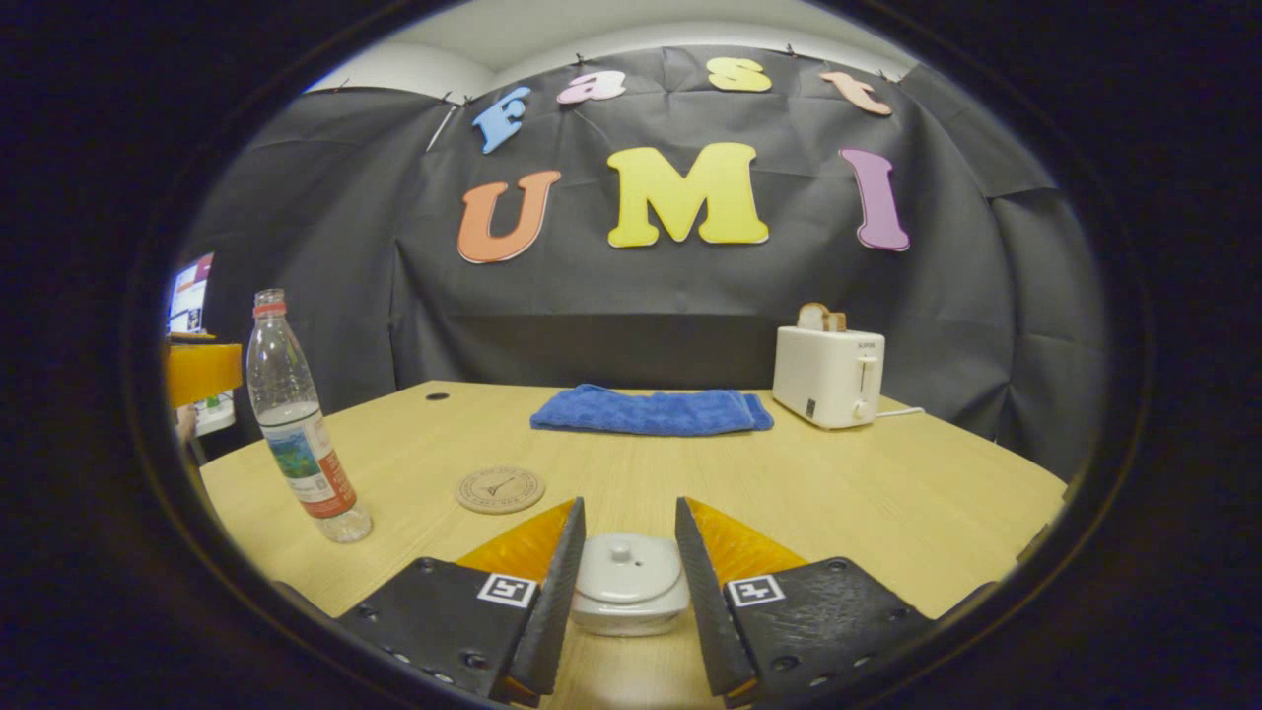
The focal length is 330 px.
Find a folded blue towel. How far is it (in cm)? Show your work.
Location: (651, 409)
Endpoints: (543, 407), (771, 416)
Size in pixels = √((771 − 543)² + (416 − 407)²) = 228 px
Real size ≈ 37.5 cm
Distance = focal length × real size ÷ size in pixels = 330 × 37.5 ÷ 228 = 54.3 cm
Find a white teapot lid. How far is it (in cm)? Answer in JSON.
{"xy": [626, 570], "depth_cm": 10.4}
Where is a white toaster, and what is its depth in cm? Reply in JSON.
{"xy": [828, 375], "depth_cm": 42.2}
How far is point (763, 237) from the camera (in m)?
0.591
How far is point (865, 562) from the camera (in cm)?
15.4
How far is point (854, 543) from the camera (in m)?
0.181
